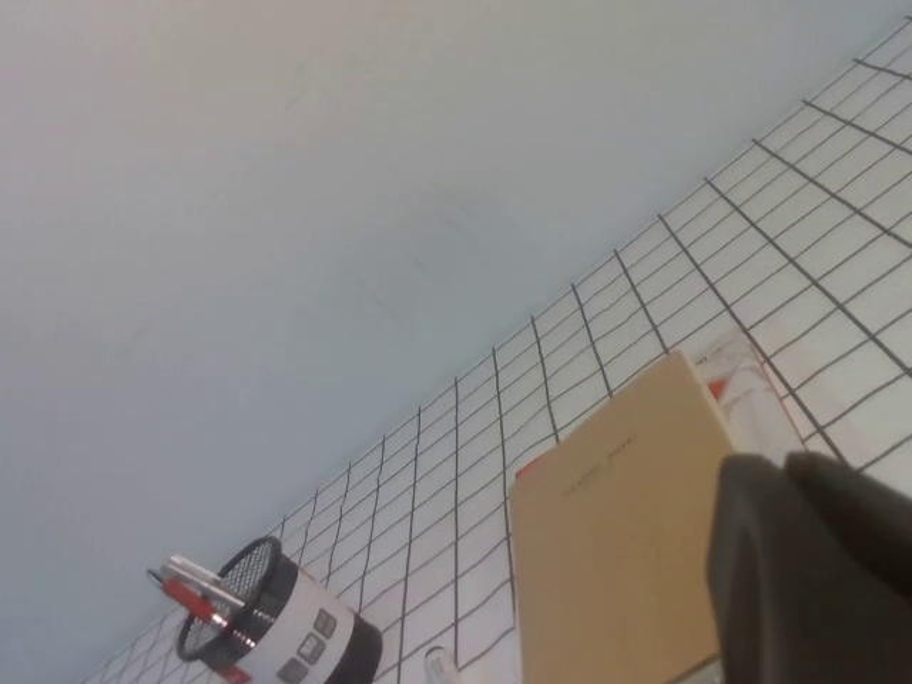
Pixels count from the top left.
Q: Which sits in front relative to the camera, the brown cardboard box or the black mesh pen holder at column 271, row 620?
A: The brown cardboard box
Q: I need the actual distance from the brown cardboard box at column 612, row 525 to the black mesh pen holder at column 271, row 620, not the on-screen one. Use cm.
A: 21.8 cm
